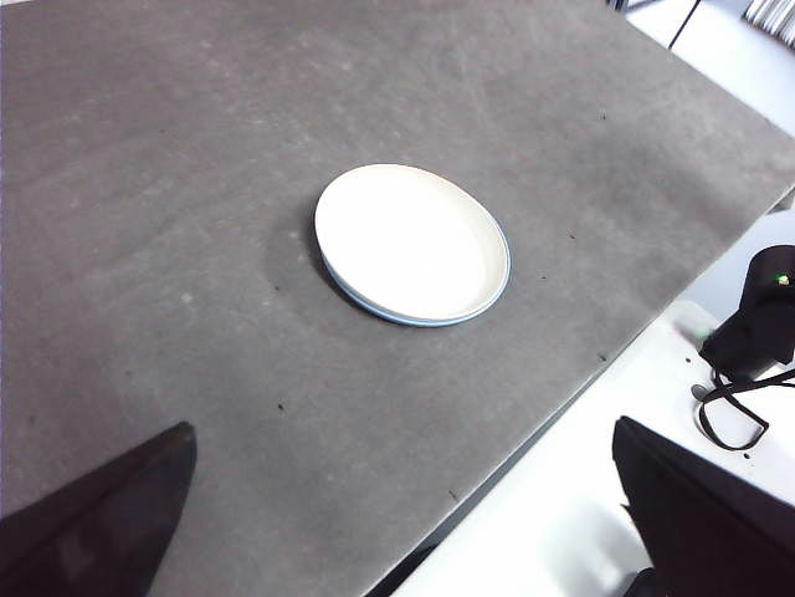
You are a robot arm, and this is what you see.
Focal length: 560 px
How far must I push the gripper forward so the fingertips line up with the blue plate at (499, 290)? Tell me briefly.
About 420 millimeters, forward only.
In the left-right direction, how far is the blue plate at (499, 290) from the fingers? Tell me briefly.
That's 91 millimeters right.
